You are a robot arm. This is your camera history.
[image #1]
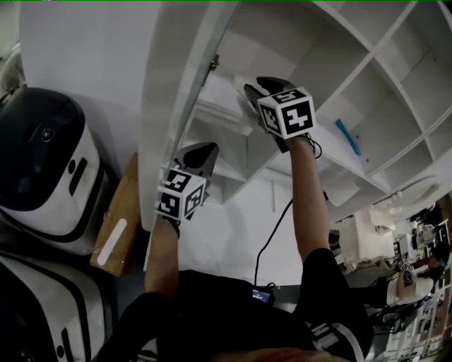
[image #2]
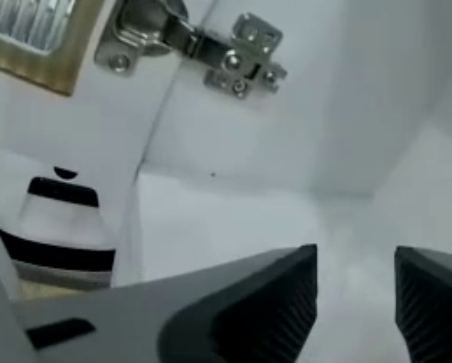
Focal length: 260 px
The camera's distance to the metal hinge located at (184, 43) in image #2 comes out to 13 cm.
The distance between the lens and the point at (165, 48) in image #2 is 14 cm.
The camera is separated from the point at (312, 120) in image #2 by 19 cm.
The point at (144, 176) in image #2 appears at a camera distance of 19 cm.
